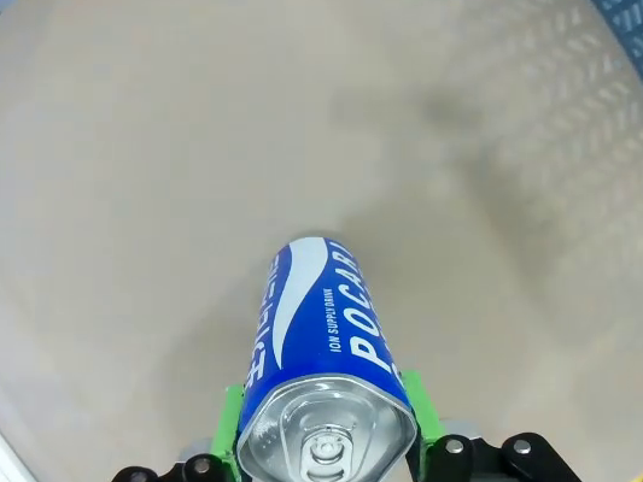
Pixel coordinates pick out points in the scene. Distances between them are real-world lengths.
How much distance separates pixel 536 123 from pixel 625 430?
8.89 inches

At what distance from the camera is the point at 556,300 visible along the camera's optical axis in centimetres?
23.7

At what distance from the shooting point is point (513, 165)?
231 mm

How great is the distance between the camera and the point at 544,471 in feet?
0.284

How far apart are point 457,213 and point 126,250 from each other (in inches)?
8.00

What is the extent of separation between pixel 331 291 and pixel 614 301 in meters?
0.200

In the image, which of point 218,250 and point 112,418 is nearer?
point 218,250

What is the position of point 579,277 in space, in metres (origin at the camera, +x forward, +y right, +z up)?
(0.234, 0.158, -0.019)

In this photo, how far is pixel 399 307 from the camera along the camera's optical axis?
247 mm

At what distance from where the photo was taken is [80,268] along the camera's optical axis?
0.264 metres

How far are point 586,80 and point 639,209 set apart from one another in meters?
0.086

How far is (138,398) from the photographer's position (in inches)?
10.71

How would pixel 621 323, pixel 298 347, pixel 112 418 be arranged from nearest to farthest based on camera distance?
pixel 298 347 < pixel 621 323 < pixel 112 418

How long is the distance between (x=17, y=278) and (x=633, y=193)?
0.429 meters

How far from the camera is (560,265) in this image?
23.4cm

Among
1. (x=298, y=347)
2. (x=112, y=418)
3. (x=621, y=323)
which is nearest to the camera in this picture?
(x=298, y=347)

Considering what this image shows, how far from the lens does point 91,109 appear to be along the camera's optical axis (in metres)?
0.250

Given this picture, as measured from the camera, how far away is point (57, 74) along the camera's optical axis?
249 mm

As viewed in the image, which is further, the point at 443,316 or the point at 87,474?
the point at 87,474

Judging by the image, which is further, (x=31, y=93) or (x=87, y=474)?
(x=87, y=474)

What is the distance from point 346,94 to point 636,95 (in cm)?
18.6

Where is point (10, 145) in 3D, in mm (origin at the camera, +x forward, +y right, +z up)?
(259, -227, 76)

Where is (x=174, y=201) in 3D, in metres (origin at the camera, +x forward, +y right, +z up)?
(0.252, -0.088, 0.025)
